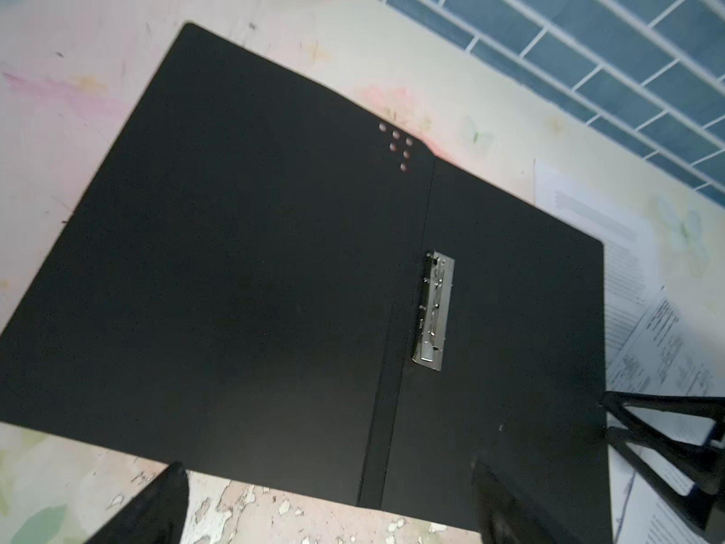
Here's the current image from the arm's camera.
How far away from the viewer does the point at column 242, row 35 sit? I need it in cm.
Answer: 28.0 cm
How far away from the viewer does the point at column 38, row 52 sit? I need it in cm.
Answer: 20.1 cm
How far away from the viewer does the point at column 543, row 367 sit? I need it in cm.
Answer: 31.2 cm
How far away from the viewer does the point at column 422, row 359 sit? I need it in cm.
Answer: 25.6 cm
